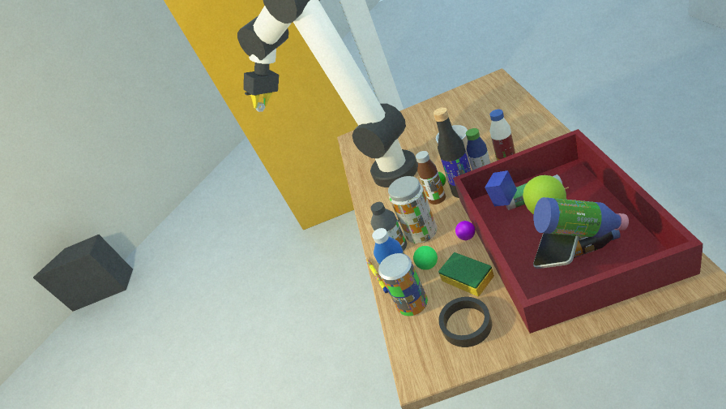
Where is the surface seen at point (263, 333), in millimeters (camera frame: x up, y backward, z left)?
(-566, -2125, 438)

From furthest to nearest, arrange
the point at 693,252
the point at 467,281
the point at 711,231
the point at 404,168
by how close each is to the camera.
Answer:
the point at 711,231
the point at 404,168
the point at 467,281
the point at 693,252

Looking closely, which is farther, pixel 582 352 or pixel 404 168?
pixel 582 352

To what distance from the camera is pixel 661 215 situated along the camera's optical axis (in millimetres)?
840

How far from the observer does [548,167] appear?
1.127 meters

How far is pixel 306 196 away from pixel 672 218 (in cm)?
182.3

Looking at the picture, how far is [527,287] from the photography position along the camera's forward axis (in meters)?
0.913

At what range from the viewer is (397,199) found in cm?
102.7

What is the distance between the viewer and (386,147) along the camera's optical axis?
1.223 meters

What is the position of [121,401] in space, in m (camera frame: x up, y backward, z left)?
(-0.867, -2.125, 1.063)

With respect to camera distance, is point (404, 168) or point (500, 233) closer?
point (500, 233)

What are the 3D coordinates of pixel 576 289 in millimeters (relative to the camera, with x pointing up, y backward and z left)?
(-139, -792, -351)

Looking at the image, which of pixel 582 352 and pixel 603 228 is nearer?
pixel 603 228

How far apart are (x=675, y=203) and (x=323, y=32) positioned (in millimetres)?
1548

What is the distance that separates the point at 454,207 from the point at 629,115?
1644 millimetres

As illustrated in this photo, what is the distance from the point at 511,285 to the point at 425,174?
1.232 ft

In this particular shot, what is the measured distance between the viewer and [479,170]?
3.629 feet

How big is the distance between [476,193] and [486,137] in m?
0.249

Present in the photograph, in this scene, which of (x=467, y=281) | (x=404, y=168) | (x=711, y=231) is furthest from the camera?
(x=711, y=231)

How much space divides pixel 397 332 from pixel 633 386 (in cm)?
92.3

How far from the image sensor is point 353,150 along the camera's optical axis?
1521 millimetres

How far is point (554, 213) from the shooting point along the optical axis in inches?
32.34

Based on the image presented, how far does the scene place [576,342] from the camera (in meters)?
0.804
